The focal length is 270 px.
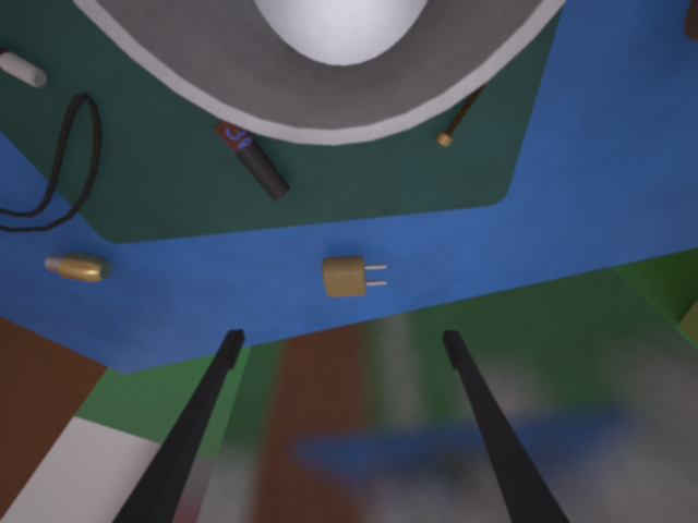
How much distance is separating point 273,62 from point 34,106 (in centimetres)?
16.0

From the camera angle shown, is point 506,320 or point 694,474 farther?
point 506,320

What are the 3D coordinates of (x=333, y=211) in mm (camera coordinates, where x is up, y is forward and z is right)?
(36, 191, -11)

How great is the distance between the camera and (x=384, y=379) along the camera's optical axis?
1.565 feet

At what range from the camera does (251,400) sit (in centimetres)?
55.1

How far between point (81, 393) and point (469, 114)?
1.913ft

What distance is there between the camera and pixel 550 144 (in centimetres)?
16.0

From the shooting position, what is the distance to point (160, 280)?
0.807ft

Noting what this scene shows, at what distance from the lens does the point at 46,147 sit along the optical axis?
0.162 metres

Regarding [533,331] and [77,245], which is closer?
[77,245]

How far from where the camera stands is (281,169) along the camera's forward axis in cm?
17.0

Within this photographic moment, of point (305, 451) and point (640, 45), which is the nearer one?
point (640, 45)

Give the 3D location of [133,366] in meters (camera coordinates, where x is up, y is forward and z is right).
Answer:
(-0.144, 0.363, -0.294)

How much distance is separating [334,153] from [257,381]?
0.561 metres

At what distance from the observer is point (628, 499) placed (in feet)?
0.941

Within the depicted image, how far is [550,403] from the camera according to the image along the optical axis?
0.367 meters

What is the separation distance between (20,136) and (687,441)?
655 millimetres
